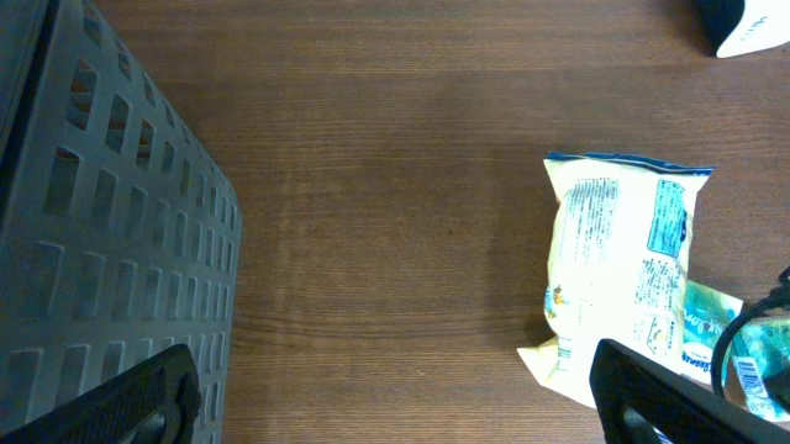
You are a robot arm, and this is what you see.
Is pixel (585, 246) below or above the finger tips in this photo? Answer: above
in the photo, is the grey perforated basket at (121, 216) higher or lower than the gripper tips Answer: higher
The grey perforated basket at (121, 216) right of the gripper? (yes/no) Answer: no
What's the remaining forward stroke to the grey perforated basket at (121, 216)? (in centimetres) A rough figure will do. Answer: 9
